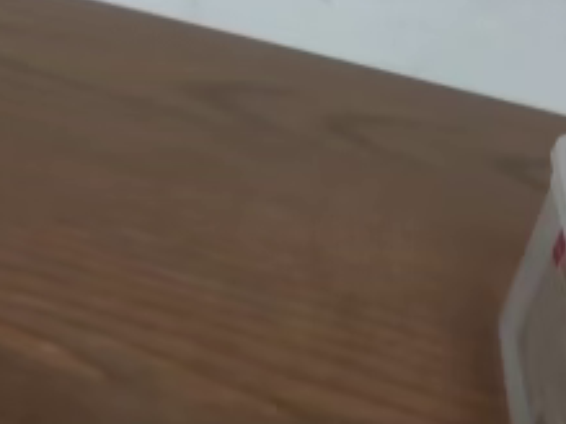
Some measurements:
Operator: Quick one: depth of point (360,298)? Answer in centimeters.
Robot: The depth is 40.0 centimeters.
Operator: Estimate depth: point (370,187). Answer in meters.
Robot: It's 0.486 meters away.
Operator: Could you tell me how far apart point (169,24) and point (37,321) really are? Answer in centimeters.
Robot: Around 32.1 centimeters, point to point.
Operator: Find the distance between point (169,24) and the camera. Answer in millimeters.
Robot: Around 604 millimeters.
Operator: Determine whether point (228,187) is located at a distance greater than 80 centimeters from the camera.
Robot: No
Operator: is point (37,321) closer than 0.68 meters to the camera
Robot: Yes
